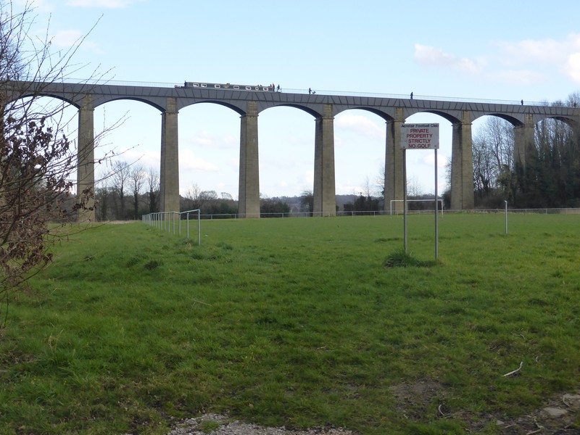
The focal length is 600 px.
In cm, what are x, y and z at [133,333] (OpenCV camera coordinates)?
(-183, 135, 699)

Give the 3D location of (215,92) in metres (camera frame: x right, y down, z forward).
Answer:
(-7.74, -13.02, 62.61)

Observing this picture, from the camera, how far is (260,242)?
17.7m

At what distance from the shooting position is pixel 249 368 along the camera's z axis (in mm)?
6149

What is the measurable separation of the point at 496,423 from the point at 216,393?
98.2 inches

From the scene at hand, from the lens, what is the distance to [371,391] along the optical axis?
5625 mm

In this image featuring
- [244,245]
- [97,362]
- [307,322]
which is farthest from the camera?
[244,245]

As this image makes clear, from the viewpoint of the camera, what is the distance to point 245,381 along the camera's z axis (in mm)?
5876

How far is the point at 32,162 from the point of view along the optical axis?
211 inches

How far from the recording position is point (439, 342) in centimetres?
666

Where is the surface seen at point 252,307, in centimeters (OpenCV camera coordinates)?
(-50, 121, 806)

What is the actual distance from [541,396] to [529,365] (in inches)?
23.0

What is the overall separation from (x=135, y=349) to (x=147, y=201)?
232ft

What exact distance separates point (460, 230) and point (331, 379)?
661 inches

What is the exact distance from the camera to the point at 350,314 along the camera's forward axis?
7673 mm

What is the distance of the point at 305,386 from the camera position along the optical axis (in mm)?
5762

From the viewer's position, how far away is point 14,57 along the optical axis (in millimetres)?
5317

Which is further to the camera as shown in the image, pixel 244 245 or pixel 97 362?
pixel 244 245

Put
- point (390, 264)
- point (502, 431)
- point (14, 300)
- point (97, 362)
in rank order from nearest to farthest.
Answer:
point (502, 431)
point (97, 362)
point (14, 300)
point (390, 264)

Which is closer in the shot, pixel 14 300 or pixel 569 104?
pixel 14 300

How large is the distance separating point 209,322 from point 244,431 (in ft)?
8.73

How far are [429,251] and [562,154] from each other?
6273 cm

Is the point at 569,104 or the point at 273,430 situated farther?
the point at 569,104
